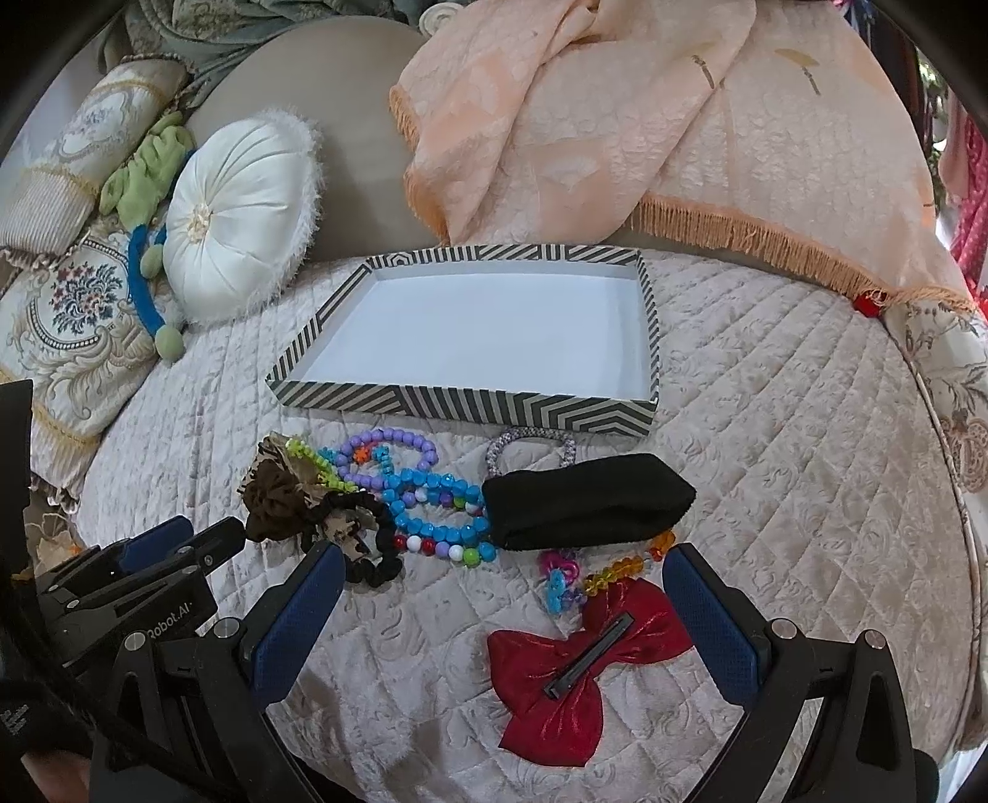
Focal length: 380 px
<question>Horizontal direction for moving the black pouch to the round white cushion at 241,213? (left/right)
a: right
b: left</question>
<answer>b</answer>
<question>right or left: where does the striped box at 619,416 have to go to get to the round white cushion at 241,213?
a: left
b: right</question>
<answer>a</answer>
<question>To get to the round white cushion at 241,213 in this view, which way must the red satin bow slide, left or right?
a: left
b: right</question>
<answer>a</answer>
<question>Imagine the robot picked up the round white cushion at 241,213 and placed it at the black pouch. Would it have moved the object closer to the camera or farther from the camera?
a: farther
b: closer</question>
<answer>b</answer>
<question>Which is it in the photo: is the black pouch up or down from the red satin bow?
a: down
b: up</question>
<answer>b</answer>
<question>When the round white cushion at 241,213 is moved to the black pouch, is the motion up or down in the image?
a: down
b: up</question>
<answer>a</answer>
<question>Is the black pouch too wide to be grasped by fingers that can open only to 100 millimeters?
a: No
b: Yes</question>
<answer>a</answer>
<question>To be at the red satin bow, must the round white cushion at 241,213 go farther from the camera or closer to it?
a: farther
b: closer</question>
<answer>b</answer>
